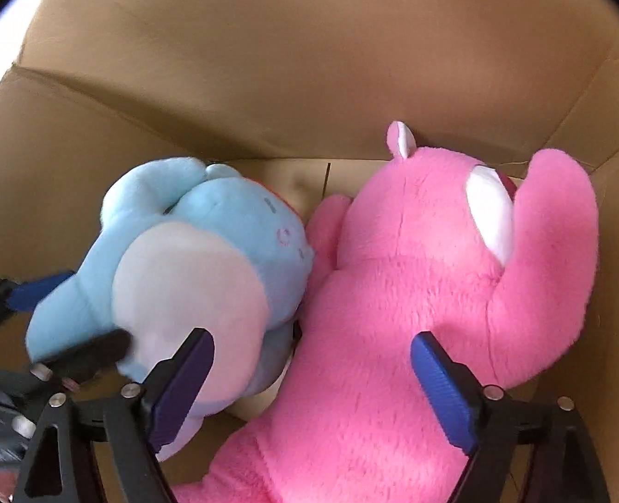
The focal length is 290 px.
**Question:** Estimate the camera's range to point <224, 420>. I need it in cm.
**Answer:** Its depth is about 29.0 cm.

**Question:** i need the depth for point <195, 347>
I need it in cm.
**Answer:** I'd say 9.2 cm.

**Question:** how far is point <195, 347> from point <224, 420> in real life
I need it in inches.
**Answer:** approx 10.5 in

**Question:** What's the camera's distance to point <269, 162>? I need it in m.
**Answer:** Somewhere near 0.286 m.

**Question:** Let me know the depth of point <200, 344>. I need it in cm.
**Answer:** Somewhere near 9.5 cm.

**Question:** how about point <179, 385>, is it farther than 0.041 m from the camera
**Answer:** yes

